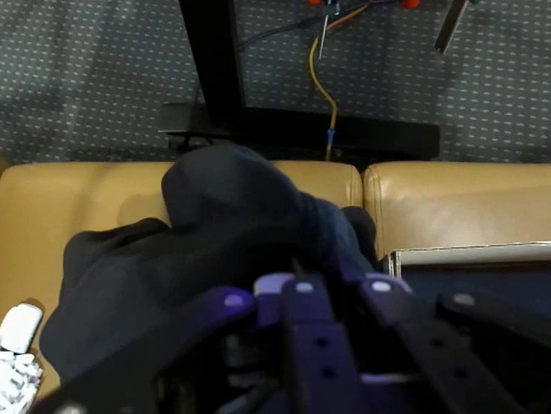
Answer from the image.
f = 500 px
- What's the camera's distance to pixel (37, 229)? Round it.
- 74 cm
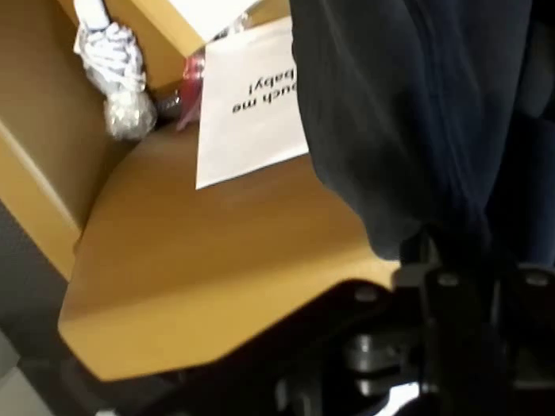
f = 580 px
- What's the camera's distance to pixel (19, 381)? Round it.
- 248 cm
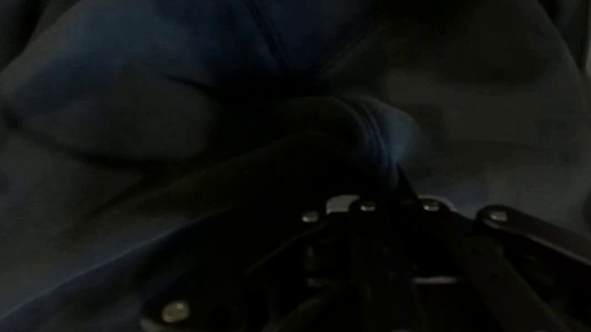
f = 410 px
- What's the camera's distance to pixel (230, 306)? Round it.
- 9 cm
